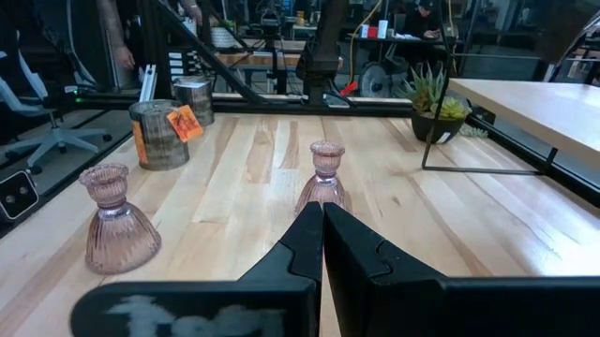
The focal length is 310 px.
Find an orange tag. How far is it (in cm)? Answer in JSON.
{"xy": [182, 118], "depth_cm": 45.0}
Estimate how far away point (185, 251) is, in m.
0.311
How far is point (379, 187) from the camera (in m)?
0.440
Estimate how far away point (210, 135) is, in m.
0.600
